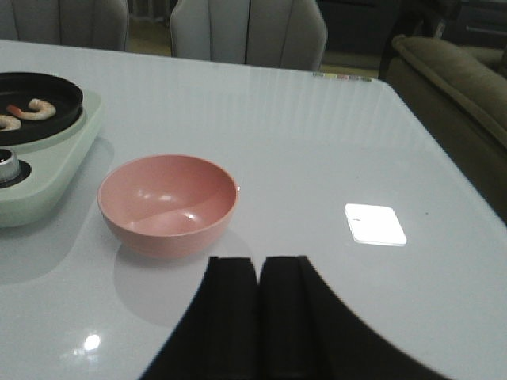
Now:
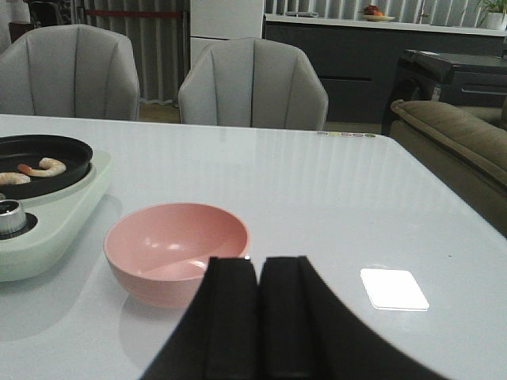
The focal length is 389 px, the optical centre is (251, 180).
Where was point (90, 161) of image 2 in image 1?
[81, 104]
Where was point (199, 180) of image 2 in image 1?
[190, 124]
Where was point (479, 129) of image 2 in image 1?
[477, 74]
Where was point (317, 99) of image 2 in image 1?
[316, 32]
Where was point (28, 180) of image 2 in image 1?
[18, 123]
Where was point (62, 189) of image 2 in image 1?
[54, 135]
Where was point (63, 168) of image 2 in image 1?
[53, 111]
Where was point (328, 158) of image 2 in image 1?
[321, 104]
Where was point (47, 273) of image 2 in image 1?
[43, 218]
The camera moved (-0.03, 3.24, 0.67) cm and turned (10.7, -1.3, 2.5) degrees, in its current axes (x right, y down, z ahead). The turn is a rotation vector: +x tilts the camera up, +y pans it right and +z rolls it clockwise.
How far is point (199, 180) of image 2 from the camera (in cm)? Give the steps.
Match in image 1: (190, 124)
Lens distortion: small
With the camera's turn undone = (190, 124) rotated by (-10.7, 1.3, -2.5) degrees = (199, 200)
Disparity in y = 200 − 180 = 20 px
Pixels from centre = 200 − 180 = 20 px
Depth = (focal length × move down − pixels from centre × move ahead) / disparity = (389 × 3.24 − 20 × 0.67) / 20 = (1260.36 − 13.4) / 20 = 1246.96 / 20 = 62.3 cm
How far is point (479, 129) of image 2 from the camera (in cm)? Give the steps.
Match in image 1: (477, 74)
Lens distortion: small
With the camera's turn undone = (477, 74) rotated by (-10.7, 1.3, -2.5) degrees = (478, 139)
Disparity in y = 139 − 129 = 10 px
Pixels from centre = 139 − 180 = -41 px
Depth = (focal length × move down − pixels from centre × move ahead) / disparity = (389 × 3.24 − (-41) × 0.67) / 10 = (1260.36 − (-27.47)) / 10 = 1287.83 / 10 = 128.8 cm
